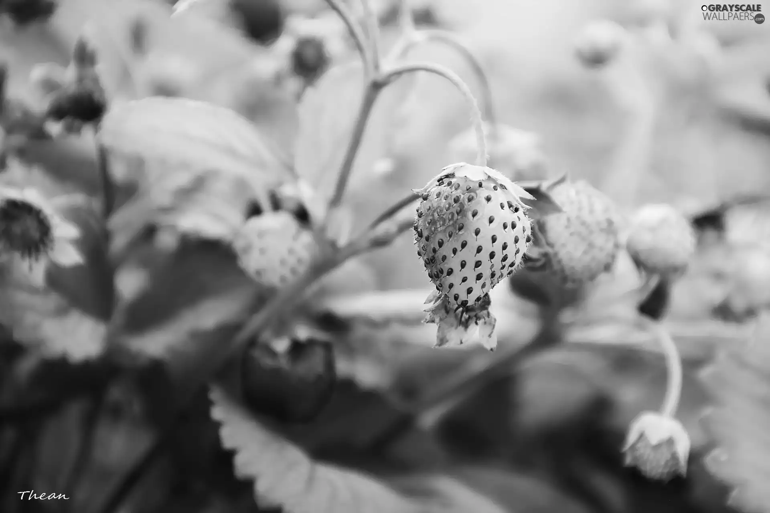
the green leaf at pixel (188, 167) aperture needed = 19 mm
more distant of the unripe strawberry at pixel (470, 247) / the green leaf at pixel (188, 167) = the green leaf
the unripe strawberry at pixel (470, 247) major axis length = 21 mm
